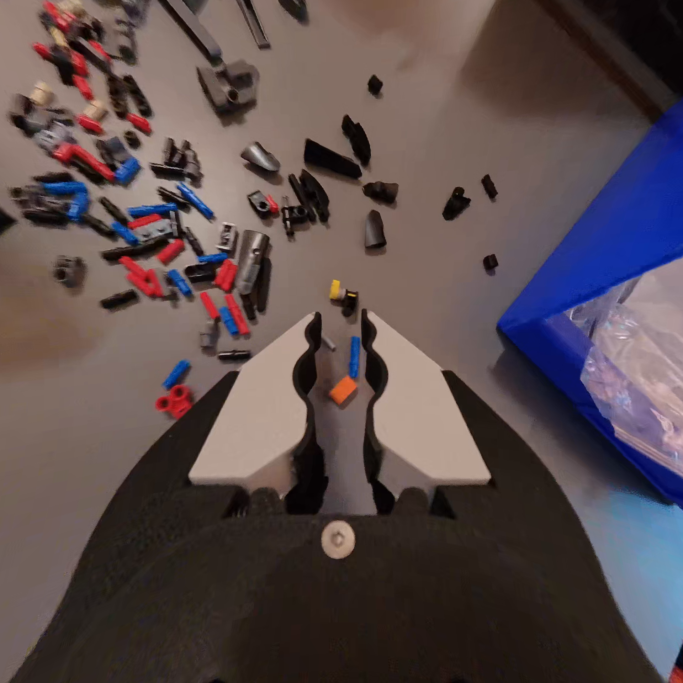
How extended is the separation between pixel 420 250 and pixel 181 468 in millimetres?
177

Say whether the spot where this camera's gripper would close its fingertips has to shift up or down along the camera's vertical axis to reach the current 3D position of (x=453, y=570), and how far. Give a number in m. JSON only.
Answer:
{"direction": "down", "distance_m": 0.051}

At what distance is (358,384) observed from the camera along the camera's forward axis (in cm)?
16.9

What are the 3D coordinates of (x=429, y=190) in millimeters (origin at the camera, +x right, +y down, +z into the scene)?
(61, -104, 198)

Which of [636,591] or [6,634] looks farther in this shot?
[636,591]

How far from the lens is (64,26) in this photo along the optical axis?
0.526ft

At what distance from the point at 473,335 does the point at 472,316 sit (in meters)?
0.013

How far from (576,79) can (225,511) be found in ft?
1.255

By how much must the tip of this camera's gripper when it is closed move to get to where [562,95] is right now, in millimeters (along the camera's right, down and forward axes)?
(181, -187, 82)

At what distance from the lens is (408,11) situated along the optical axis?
0.708ft

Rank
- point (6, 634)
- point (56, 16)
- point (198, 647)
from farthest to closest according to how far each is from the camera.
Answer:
point (56, 16), point (6, 634), point (198, 647)

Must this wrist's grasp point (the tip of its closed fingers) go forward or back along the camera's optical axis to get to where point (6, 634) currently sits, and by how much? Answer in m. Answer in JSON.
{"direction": "back", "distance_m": 0.030}

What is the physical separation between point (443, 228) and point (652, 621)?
0.286 meters

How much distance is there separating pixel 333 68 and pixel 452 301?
0.587 feet

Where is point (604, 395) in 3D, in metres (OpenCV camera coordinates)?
(0.114, 0.023, 0.124)

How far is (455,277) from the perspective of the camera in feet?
0.630

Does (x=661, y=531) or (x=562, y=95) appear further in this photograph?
(x=562, y=95)

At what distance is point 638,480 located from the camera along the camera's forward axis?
19.7 centimetres

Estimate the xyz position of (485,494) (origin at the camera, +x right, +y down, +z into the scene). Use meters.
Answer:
(0.030, 0.032, 0.060)

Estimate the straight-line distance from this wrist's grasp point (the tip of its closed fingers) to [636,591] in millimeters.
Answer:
259

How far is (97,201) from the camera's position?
0.155 metres

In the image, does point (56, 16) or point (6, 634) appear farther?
point (56, 16)

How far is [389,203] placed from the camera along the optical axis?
19.0 cm

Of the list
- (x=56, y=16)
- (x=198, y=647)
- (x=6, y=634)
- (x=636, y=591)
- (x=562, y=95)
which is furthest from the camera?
(x=562, y=95)

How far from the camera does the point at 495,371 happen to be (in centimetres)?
18.8

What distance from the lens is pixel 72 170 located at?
155mm

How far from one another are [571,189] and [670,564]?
0.272 m
